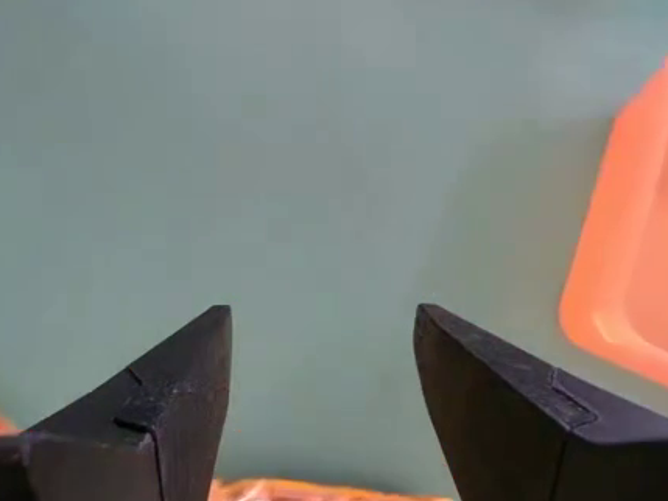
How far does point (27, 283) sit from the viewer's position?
268 mm

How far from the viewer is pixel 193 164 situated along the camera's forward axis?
30.2 cm

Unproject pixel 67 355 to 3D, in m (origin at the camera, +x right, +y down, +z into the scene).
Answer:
(-0.144, 0.057, 0.262)

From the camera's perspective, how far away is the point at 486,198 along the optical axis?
0.326m

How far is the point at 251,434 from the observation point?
0.875 feet

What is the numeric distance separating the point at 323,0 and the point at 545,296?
0.789 ft

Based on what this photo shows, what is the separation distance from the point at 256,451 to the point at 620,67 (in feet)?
1.149

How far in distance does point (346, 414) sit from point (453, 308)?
88 millimetres

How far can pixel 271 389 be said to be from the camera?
0.901ft

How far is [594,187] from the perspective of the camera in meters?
0.339

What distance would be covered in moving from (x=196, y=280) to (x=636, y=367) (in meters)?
0.241

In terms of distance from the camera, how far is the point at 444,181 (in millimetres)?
325

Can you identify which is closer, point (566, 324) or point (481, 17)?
point (566, 324)

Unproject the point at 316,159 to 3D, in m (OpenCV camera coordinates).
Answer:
(-0.011, -0.056, 0.315)

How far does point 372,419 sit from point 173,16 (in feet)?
0.920

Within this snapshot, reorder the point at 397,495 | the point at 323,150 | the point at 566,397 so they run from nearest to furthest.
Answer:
the point at 566,397 < the point at 397,495 < the point at 323,150

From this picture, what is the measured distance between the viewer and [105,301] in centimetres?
27.3

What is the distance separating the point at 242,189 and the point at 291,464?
158 millimetres

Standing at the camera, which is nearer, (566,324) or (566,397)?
(566,397)

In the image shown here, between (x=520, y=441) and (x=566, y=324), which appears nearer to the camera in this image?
(x=520, y=441)

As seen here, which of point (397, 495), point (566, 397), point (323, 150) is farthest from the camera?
point (323, 150)

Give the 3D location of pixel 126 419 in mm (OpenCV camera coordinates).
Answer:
(-25, 20, 58)

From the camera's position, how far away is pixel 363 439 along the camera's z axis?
0.275 metres
